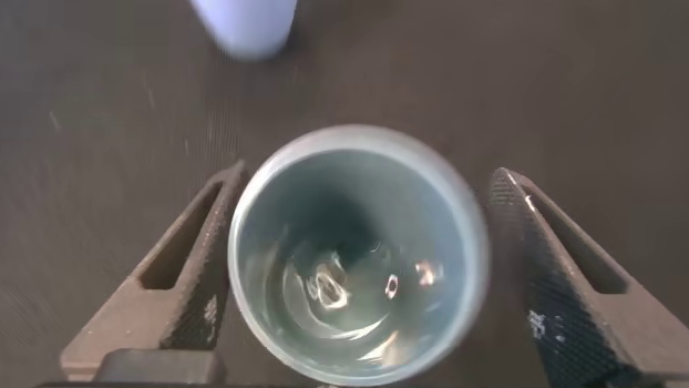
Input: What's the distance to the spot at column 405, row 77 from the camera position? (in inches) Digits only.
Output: 9.7
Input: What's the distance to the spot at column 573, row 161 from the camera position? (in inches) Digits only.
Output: 9.2
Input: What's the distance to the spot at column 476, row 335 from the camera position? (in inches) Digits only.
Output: 7.5
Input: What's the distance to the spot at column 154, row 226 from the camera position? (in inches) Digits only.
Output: 7.8
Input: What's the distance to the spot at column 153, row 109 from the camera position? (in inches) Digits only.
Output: 8.8
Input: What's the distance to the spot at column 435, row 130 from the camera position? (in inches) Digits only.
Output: 9.2
